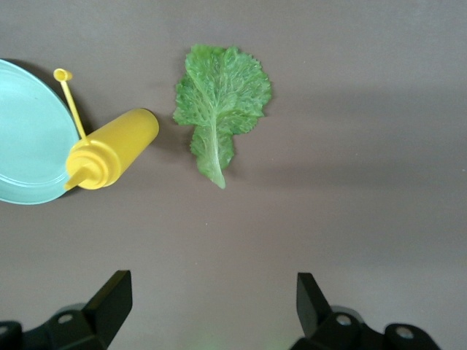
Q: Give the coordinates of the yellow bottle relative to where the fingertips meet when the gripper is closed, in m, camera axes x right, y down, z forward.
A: (-0.104, -0.080, 0.084)
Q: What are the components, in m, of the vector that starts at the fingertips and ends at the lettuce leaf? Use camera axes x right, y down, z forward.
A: (-0.003, -0.167, 0.180)
